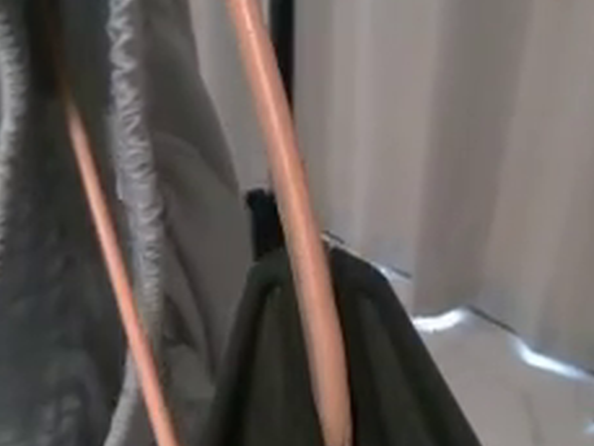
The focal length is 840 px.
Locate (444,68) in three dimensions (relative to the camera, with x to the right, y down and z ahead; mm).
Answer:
(241, -252, 1421)

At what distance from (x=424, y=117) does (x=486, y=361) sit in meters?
0.487

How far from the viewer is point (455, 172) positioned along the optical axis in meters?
1.541

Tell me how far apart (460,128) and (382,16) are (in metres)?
0.238

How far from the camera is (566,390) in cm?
157.1

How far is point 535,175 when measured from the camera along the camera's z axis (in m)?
1.482

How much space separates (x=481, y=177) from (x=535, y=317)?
29.7cm

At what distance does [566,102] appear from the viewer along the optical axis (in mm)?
1378

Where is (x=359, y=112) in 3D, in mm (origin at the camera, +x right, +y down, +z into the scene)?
(118, -213, 1671)

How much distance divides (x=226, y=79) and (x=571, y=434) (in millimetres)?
949

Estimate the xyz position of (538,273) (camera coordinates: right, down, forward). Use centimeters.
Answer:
(44.3, 9.6, 157.2)

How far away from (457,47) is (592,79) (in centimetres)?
21.6

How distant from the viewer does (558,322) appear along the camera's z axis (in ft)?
5.180

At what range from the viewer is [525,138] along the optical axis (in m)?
1.467

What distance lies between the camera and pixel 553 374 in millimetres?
1601

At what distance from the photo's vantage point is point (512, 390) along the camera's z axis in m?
1.574

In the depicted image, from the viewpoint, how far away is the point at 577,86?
1.349 meters
